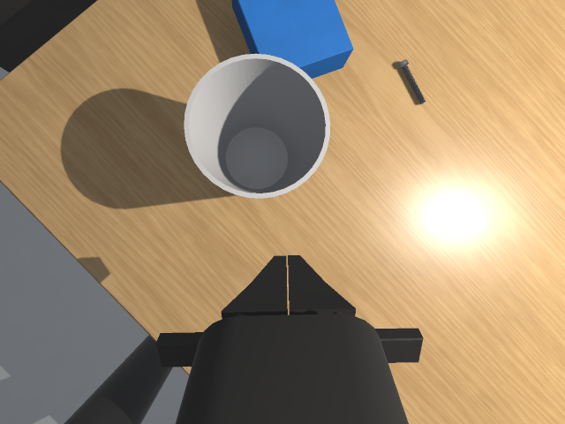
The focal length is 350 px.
**Question:** Give me the range from the camera to the box at <296, 33>.
**Answer:** 29 cm.

**Question:** Can you estimate how far point <517, 382> is from the bolt at <411, 80>?
**Answer:** 30 cm.

**Question:** Which is nearer to us in this shot, point <42, 259> or point <548, 377>?
**Answer:** Point <548, 377>.

**Question:** Range to the bolt at <411, 80>?
**Answer:** 32 cm.

**Question:** Depth reading at point <448, 113>?
**Answer:** 33 cm.

